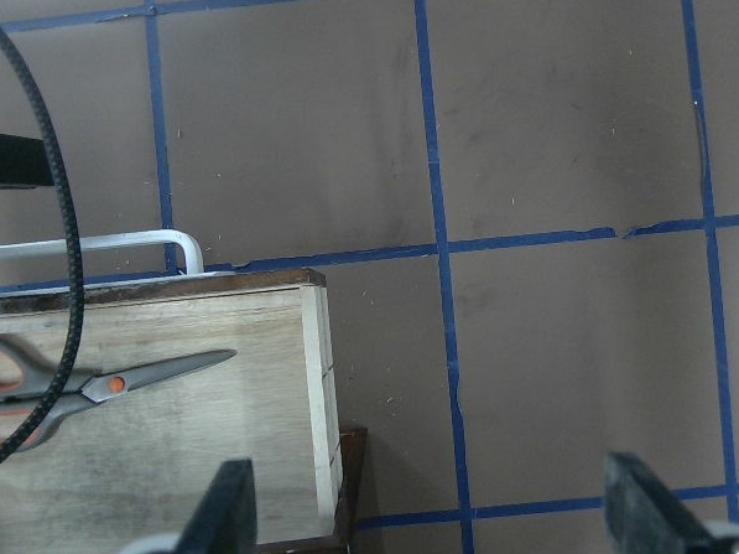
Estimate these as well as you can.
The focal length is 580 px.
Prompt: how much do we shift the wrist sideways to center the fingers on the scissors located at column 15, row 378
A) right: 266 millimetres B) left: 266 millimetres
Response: B)

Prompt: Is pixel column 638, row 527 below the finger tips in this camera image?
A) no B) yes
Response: B)

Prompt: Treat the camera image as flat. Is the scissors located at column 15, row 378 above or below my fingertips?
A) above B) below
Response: A)

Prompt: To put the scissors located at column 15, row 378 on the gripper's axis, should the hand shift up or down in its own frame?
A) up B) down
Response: B)

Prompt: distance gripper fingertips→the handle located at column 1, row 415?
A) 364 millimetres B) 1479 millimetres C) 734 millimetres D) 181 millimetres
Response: A)

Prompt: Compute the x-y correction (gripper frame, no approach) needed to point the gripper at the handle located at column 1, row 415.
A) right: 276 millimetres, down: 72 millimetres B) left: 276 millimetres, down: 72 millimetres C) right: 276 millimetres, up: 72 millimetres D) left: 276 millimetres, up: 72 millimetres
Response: B)

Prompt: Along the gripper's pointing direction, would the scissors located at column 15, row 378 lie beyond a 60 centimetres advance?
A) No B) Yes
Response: A)

